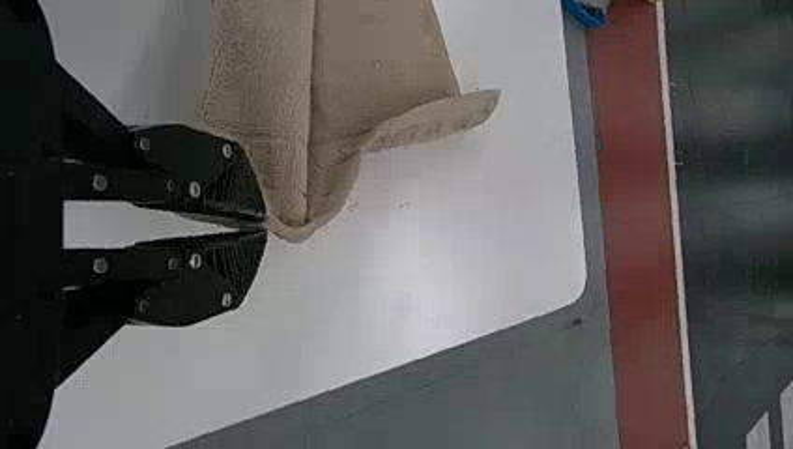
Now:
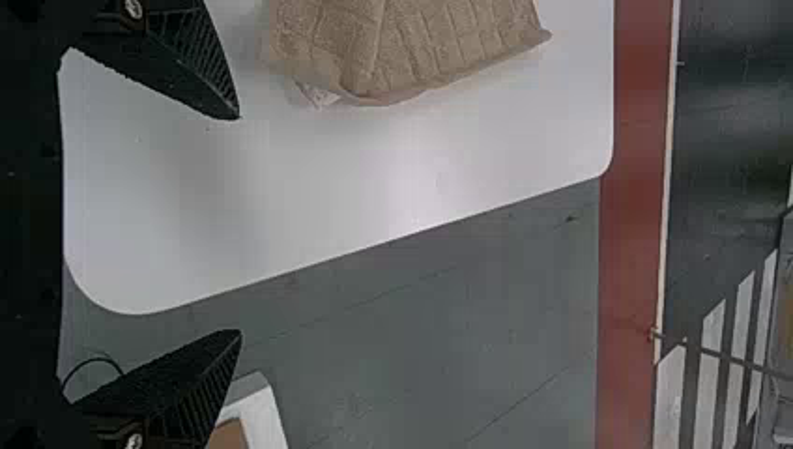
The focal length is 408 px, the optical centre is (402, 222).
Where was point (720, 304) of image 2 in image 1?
[763, 418]
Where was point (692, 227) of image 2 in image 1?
[716, 328]
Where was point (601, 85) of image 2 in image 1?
[563, 207]
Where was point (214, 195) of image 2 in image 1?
hidden
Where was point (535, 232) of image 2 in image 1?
[539, 337]
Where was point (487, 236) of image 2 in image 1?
[485, 342]
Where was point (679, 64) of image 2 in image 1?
[678, 164]
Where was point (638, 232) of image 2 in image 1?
[655, 335]
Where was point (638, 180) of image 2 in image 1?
[649, 279]
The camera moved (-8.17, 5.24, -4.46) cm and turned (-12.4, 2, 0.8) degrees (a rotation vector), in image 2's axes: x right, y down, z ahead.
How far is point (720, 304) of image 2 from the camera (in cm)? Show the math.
In image 1: (763, 418)
Lens distortion: small
Corrected for the turn = (763, 418) rotated by (12.4, -2, -0.8) degrees = (716, 310)
Parallax in y = 310 - 304 = 6 px, too small to triangulate
Depth ≈ 378.9 cm
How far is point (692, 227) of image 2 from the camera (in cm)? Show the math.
In image 1: (716, 328)
Lens distortion: small
Corrected for the turn = (716, 328) rotated by (12.4, -2, -0.8) degrees = (686, 232)
Parallax in x = 686 - 692 = -6 px, too small to triangulate
Depth ≈ 309.6 cm
